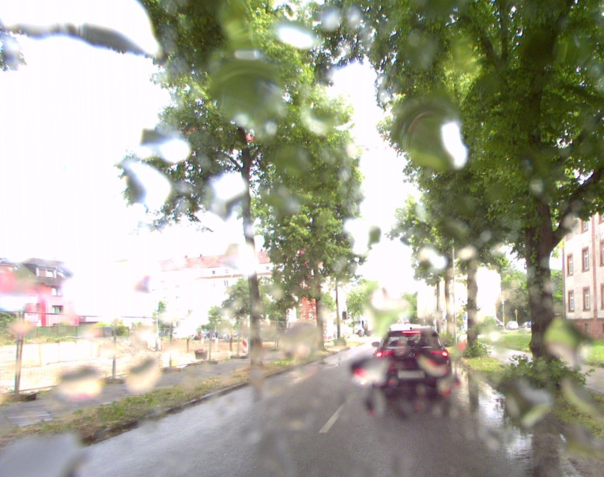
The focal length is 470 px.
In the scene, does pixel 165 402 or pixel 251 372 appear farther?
pixel 251 372

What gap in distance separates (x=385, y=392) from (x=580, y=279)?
3540 cm

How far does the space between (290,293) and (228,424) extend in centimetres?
2095

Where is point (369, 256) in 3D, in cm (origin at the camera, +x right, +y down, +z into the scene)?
(449, 107, 3048)

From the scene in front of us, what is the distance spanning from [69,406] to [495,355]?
57.7 feet

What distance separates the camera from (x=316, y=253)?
91.6ft

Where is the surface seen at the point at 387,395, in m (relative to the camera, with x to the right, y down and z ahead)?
(1.78, 3.20, 9.38)

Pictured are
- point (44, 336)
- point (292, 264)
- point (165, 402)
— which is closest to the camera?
point (165, 402)

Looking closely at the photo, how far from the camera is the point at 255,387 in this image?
1317 centimetres

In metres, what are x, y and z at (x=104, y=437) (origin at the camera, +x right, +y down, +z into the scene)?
(-2.99, 3.06, 7.66)

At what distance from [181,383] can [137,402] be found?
354 cm

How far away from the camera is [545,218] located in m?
9.26

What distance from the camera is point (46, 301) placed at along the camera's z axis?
267 feet

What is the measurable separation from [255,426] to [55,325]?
235 feet

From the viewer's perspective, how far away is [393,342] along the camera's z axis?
963 cm

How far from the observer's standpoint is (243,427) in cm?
767

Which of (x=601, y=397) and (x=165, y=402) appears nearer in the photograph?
(x=601, y=397)

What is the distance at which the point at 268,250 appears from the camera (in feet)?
110

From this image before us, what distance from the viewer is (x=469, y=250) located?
20.6 m

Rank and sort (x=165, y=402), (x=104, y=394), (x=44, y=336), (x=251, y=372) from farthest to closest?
(x=44, y=336), (x=251, y=372), (x=104, y=394), (x=165, y=402)

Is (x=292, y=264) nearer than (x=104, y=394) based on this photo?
No

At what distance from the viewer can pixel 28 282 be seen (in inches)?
3180

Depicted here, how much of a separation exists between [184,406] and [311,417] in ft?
11.5
